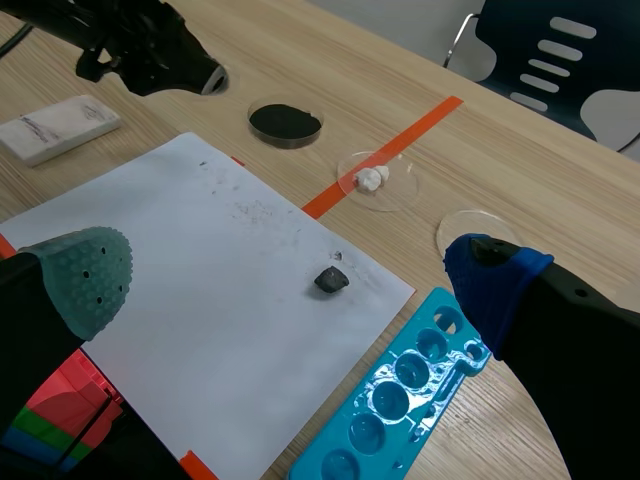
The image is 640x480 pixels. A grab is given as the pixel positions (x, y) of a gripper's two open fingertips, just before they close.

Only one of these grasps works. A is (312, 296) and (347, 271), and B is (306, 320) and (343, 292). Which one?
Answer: A

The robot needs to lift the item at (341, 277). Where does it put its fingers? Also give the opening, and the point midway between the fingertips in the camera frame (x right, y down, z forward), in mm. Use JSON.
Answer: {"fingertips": [[302, 277], [359, 292]], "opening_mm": 49, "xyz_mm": [4, 40, 331]}

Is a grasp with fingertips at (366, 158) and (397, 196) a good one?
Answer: Yes

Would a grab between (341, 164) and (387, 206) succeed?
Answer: Yes

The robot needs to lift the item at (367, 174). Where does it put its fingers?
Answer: [[354, 162], [393, 202]]

